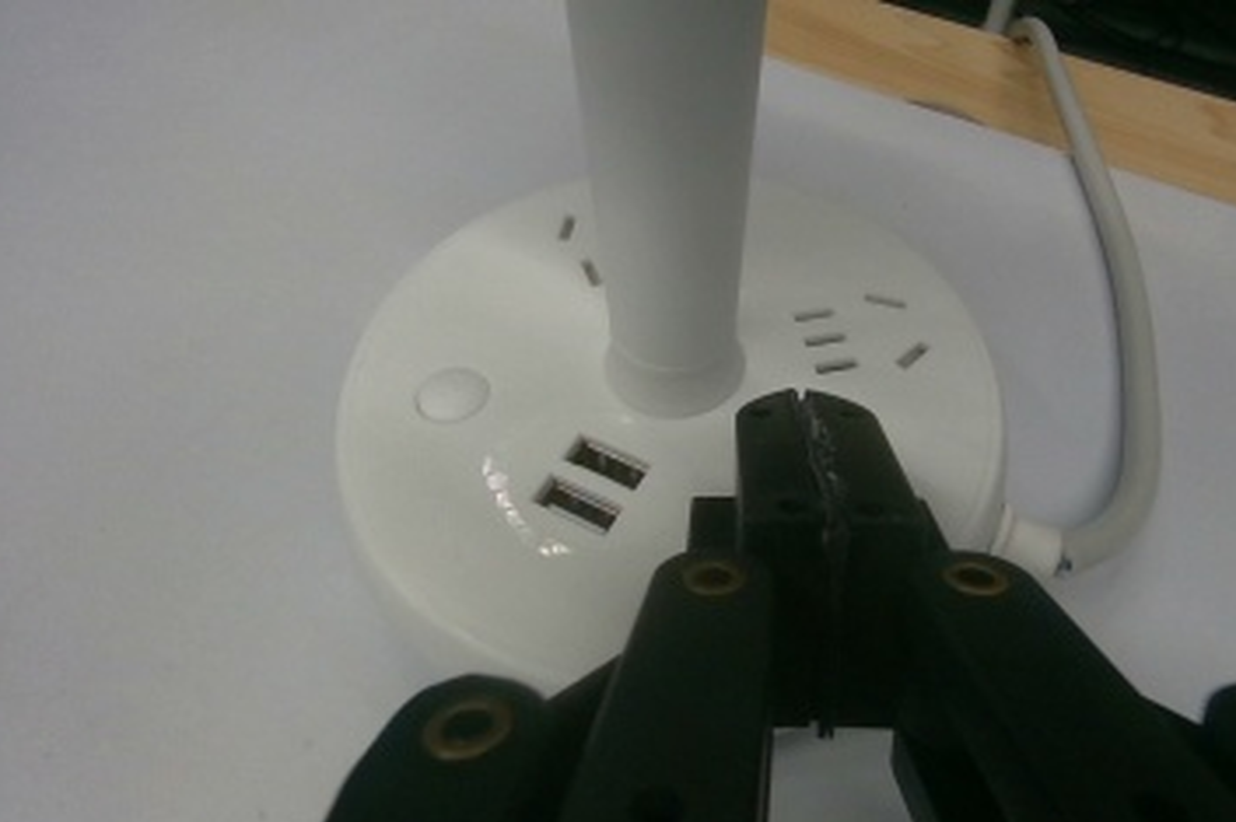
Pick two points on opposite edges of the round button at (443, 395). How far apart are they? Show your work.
Real size ≈ 1.2 cm
Edges: (418, 395), (488, 395)
Apparent size = 488 − 418 = 70 px
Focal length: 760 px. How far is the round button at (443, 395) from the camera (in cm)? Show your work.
Distance from the camera = focal length × real size / apparent size = 760 × 1.2 / 70 = 13.0 cm
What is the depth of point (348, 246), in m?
0.193
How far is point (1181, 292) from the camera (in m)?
0.194
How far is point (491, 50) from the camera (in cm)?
24.9
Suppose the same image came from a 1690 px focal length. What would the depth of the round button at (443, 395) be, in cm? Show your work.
Distance from the camera = focal length × real size / apparent size = 1690 × 1.2 / 70 = 29.0 cm
